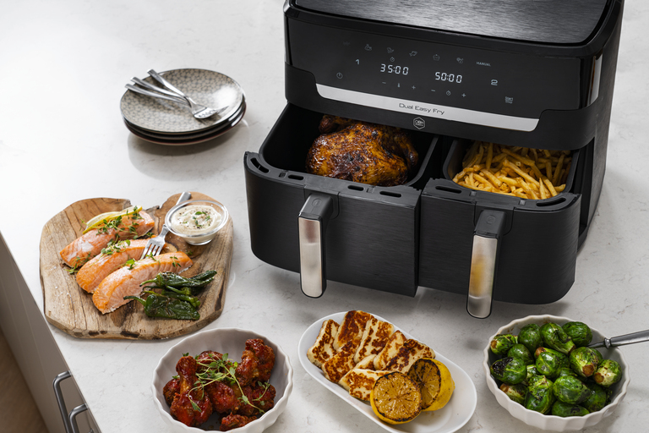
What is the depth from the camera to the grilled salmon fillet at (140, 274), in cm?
116.5
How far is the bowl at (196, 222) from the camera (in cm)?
123.4
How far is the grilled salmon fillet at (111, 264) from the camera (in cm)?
118.8
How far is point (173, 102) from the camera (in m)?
1.460
